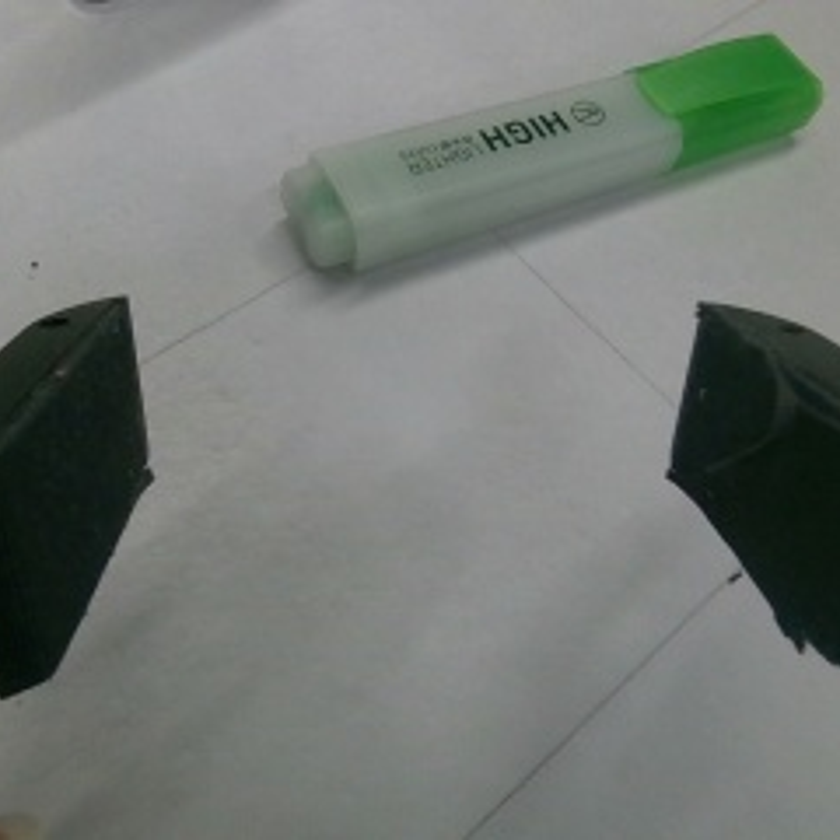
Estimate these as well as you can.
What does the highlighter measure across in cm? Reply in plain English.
It's about 2.3cm across.

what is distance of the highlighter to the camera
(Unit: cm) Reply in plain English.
The highlighter sits about 15.2cm away.

